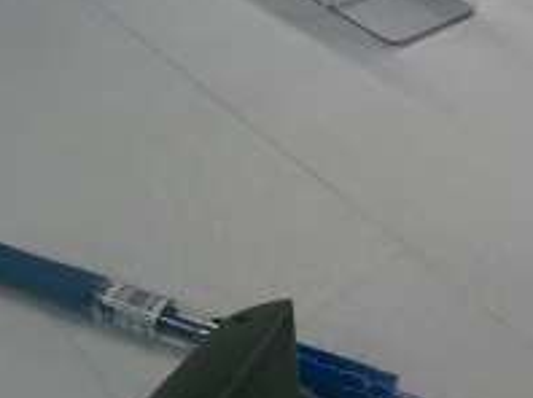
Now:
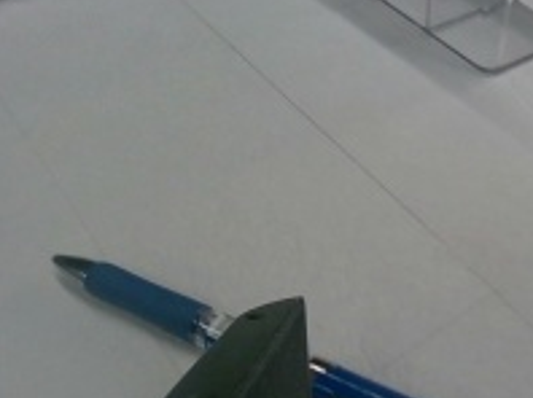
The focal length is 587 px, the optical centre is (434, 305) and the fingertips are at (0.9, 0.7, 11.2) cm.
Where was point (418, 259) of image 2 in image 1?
[328, 222]
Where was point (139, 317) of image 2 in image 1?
[30, 295]
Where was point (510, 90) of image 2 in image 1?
[417, 61]
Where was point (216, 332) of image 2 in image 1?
[116, 301]
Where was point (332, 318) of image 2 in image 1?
[241, 283]
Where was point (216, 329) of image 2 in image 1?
[115, 298]
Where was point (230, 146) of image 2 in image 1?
[128, 124]
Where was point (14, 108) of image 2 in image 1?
out of view
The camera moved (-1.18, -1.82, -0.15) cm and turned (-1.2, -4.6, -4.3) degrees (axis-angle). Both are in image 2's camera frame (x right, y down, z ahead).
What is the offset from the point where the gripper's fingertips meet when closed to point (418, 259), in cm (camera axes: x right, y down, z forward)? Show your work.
In image 1: (328, 222)
Lens distortion: small
With the camera's turn undone = (328, 222) rotated by (1.2, 4.6, 4.3) degrees = (383, 204)
Parallax in y = 204 - 259 = -55 px
Pixels from centre = 204 - 305 = -101 px
Depth = (focal length × move down - pixels from centre × move ahead) / parallax = (587 × (-1.82) - (-101) × (-0.15)) / (-55) = (-1068.34 - 15.15) / (-55) = -1083.49 / (-55) = 19.7 cm
Right of the camera = (x - centre x) × depth / focal length = (418 - 434) × 19.7 / 587 = -0.5 cm
Down from the camera = (y - centre y) × depth / focal length = (259 - 305) × 19.7 / 587 = -1.5 cm
From the fingertips = (right, down, depth) - fingertips = (-0.5, -1.5, 19.7) - (0.9, 0.7, 11.2) = (-1.4, -2.2, 8.5) cm
Between the fingers? no
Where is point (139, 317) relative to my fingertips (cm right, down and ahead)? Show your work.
In image 1: (30, 295)
Lens distortion: small
With the camera's turn undone = (30, 295) rotated by (1.2, 4.6, 4.3) degrees = (98, 256)
Parallax in y = 256 - 317 = -61 px
Pixels from centre = 256 - 305 = -49 px
Depth = (focal length × move down - pixels from centre × move ahead) / parallax = (587 × (-1.82) - (-49) × (-0.15)) / (-61) = (-1068.34 - 7.35) / (-61) = -1075.69 / (-61) = 17.6 cm
Right of the camera = (x - centre x) × depth / focal length = (139 - 434) × 17.6 / 587 = -8.8 cm
Down from the camera = (y - centre y) × depth / focal length = (317 - 305) × 17.6 / 587 = 0.4 cm
From the fingertips = (right, down, depth) - fingertips = (-8.8, 0.4, 17.6) - (0.9, 0.7, 11.2) = (-9.7, -0.3, 6.4) cm
Between the fingers? no
